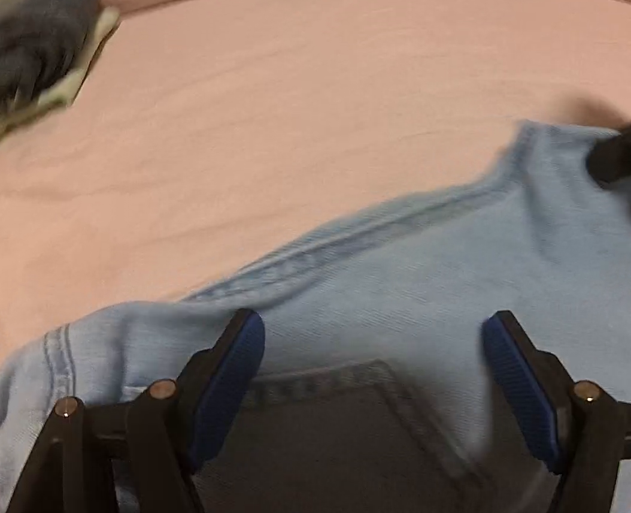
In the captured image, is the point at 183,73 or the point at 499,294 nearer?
the point at 499,294

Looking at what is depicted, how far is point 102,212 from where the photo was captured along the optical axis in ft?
0.553

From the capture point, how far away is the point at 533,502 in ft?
0.272

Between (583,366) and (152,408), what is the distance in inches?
5.20

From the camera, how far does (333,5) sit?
282 millimetres

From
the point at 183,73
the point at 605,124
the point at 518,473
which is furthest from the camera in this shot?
the point at 183,73

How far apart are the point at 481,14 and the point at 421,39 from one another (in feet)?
0.316

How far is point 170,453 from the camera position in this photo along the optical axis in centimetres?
6.0

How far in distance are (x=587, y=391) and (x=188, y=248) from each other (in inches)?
5.82

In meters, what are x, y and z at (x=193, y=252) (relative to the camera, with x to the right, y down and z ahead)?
(-0.051, -0.001, 0.150)

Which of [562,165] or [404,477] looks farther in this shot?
[562,165]

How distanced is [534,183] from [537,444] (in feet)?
0.352

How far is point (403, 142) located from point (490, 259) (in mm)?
79

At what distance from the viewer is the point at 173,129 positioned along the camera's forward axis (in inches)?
7.78

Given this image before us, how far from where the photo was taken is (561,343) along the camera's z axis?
0.352ft

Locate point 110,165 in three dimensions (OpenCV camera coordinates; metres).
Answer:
(-0.121, -0.048, 0.187)

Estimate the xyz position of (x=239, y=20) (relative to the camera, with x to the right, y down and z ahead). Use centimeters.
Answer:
(-7.6, -20.4, 27.8)

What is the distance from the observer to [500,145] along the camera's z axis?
169 millimetres

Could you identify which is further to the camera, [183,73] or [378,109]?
[183,73]

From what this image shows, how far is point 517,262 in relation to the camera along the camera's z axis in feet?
0.400

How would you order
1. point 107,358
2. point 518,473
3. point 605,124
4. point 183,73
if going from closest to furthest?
point 518,473, point 107,358, point 605,124, point 183,73

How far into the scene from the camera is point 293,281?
4.91 inches

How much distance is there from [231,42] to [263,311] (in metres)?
0.231
